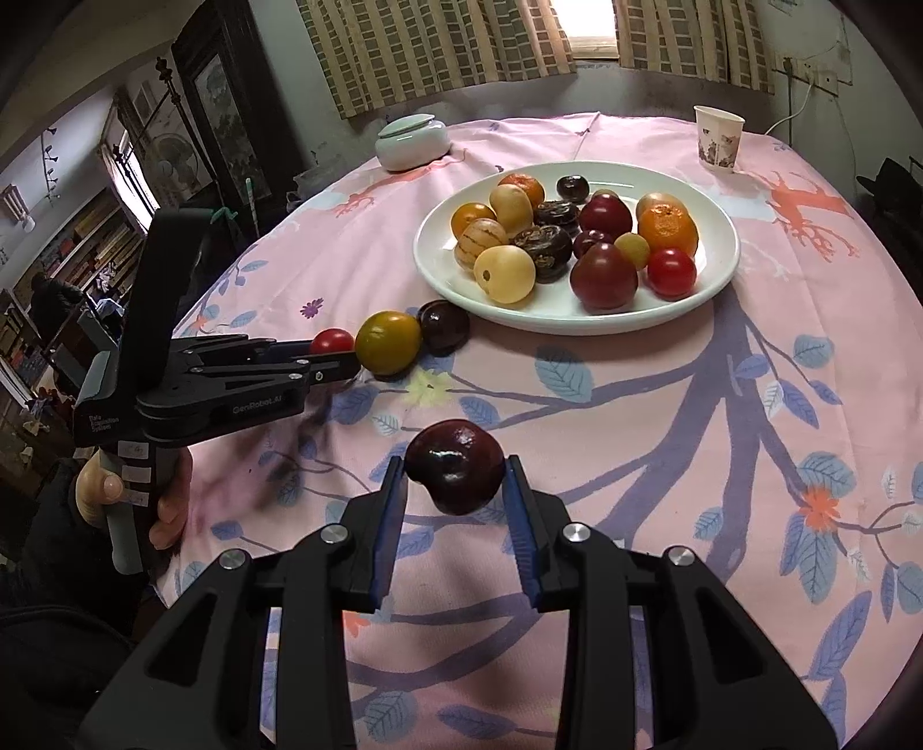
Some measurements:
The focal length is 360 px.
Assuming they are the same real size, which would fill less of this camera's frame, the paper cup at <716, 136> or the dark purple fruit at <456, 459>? the paper cup
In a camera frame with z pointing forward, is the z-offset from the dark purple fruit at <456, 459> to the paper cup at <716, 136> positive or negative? positive
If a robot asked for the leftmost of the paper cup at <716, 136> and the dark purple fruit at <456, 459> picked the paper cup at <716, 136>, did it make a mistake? yes
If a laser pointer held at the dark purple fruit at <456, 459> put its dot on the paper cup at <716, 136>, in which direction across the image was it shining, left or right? right
